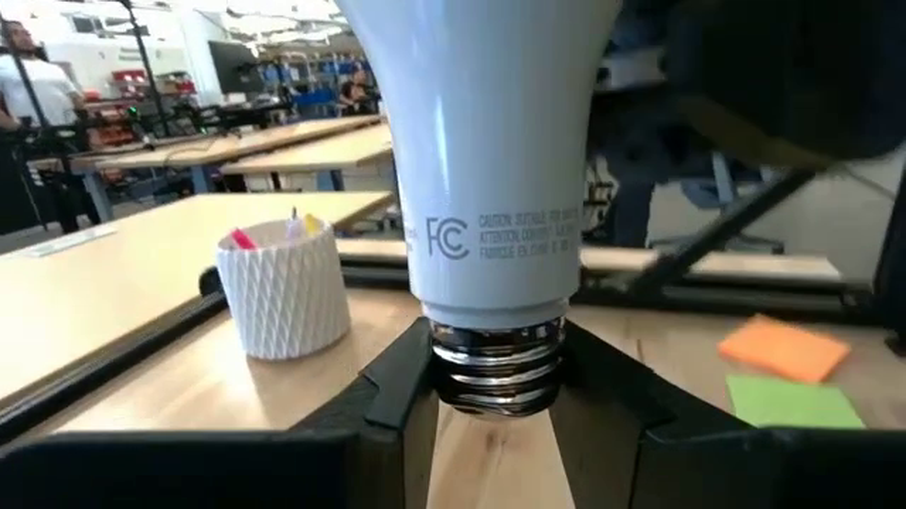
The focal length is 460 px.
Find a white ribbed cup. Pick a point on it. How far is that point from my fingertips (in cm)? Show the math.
Where the fingertips would meet: pixel (498, 338), depth ≈ 11.0 cm
White ribbed cup: pixel (281, 277), depth ≈ 43.3 cm
Ahead = object depth - fingertip depth = 43.3 - 11.0 = 32.3 cm
Right of the fingertips ≈ -17.6 cm
Down from the fingertips ≈ 0.0 cm
Distance = √(ahead² + right² + down²) = √(32.3² + (-17.6)² + 0.0²) = 36.8 cm
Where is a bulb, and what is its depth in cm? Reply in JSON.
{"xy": [486, 62], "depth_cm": 7.0}
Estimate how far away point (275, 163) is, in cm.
205.2
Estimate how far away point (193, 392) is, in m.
0.44
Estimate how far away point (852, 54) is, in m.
0.10
